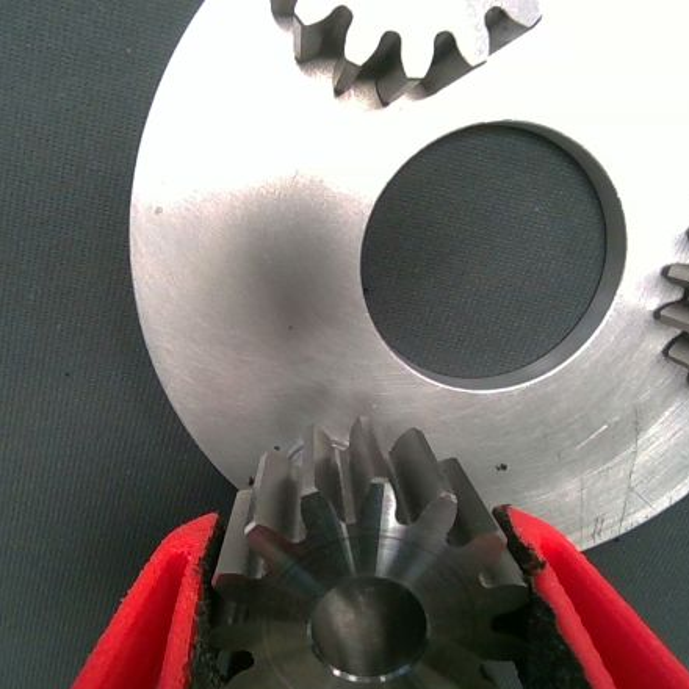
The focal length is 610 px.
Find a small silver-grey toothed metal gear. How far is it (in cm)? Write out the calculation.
Location: (365, 603)
Opposite edges: (220, 555), (493, 620)
Apparent span = sqrt((493 - 220)**2 + (620 - 555)**2) = 281 px
Real span ~ 3.7 cm
Distance from the camera = focal length * real span / apparent span = 610 * 3.7 / 281 = 8.0 cm
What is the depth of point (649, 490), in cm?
12.3
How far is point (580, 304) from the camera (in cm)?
11.8
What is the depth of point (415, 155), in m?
0.108
